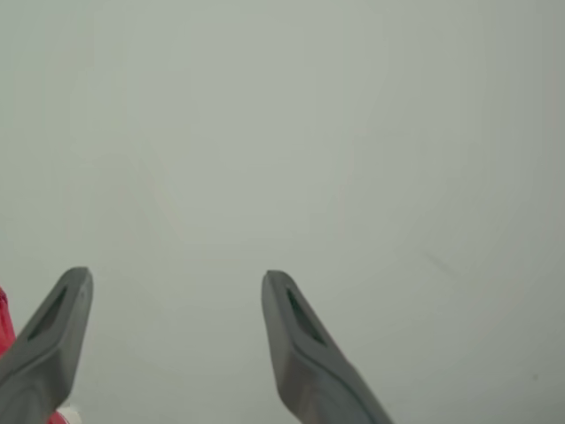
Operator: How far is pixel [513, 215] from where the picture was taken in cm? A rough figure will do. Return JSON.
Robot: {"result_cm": 63}
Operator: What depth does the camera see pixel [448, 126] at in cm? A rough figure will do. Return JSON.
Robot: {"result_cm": 62}
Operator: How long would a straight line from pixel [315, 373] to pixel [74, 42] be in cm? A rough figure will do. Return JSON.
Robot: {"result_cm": 70}
